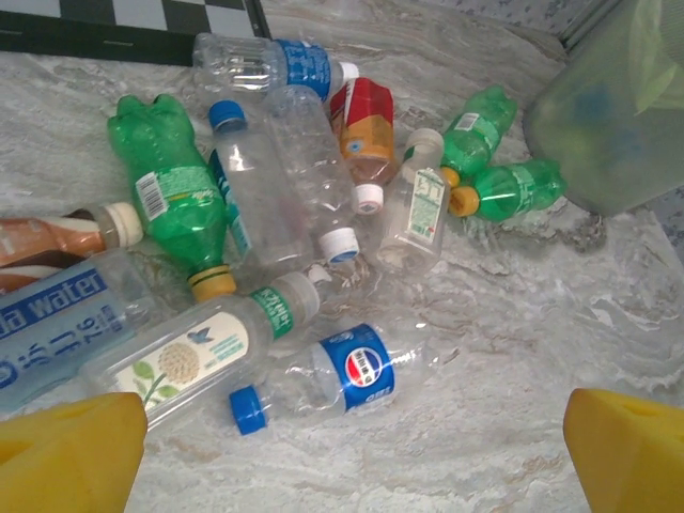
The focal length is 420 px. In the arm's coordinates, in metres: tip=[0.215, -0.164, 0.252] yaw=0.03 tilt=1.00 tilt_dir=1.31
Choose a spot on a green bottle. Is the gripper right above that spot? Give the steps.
Green bottle: at (176, 197)
Spot straight below the gripper: (213, 457)
Offset right in the picture ≈ -0.057 m
Offset up in the picture ≈ 0.160 m
Picture right, in the arm's axes = (cos(yaw), sin(yaw)) = (cos(0.03), sin(0.03)) = (1.000, 0.030)
Picture up, in the arm's axes = (-sin(yaw), cos(yaw)) = (-0.030, 1.000)
Move = offset right × picture right + offset up × picture up = -0.057 × (1.000, 0.030) + 0.160 × (-0.030, 1.000) = (-0.062, 0.158) m
Goal = tip + move = (0.215, -0.164) + (-0.062, 0.158) = (0.153, -0.006) m
Distance to move = √((-0.062)² + 0.158²) = 0.170 m
Lined up (within 0.02 m)? 0.170 ≥ 0.02, so no
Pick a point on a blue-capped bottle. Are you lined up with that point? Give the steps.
Blue-capped bottle: at (369, 362)
Spot straight below the gripper: (213, 457)
Offset right in the picture ≈ 0.090 m
Offset up in the picture ≈ 0.061 m
Picture right, in the arm's axes = (cos(yaw), sin(yaw)) = (cos(0.03), sin(0.03)) = (1.000, 0.030)
Picture up, in the arm's axes = (-sin(yaw), cos(yaw)) = (-0.030, 1.000)
Move = offset right × picture right + offset up × picture up = 0.090 × (1.000, 0.030) + 0.061 × (-0.030, 1.000) = (0.088, 0.064) m
Goal = tip + move = (0.215, -0.164) + (0.088, 0.064) = (0.303, -0.100) m
Distance to move = √(0.088² + 0.064²) = 0.109 m
Lined up (within 0.02 m)? 0.109 ≥ 0.02, so no
